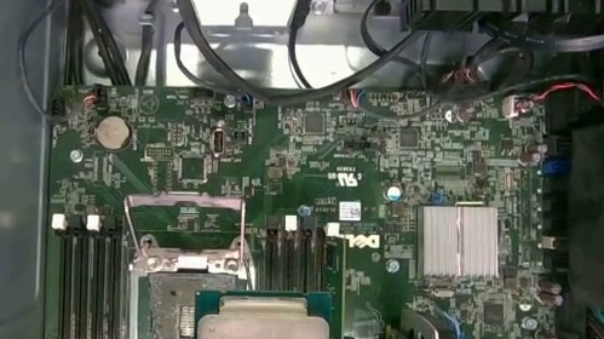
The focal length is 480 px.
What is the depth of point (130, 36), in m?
0.318
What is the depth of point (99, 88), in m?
0.284
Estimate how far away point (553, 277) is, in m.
0.285
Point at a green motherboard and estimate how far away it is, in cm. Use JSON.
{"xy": [335, 182], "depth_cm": 29.3}
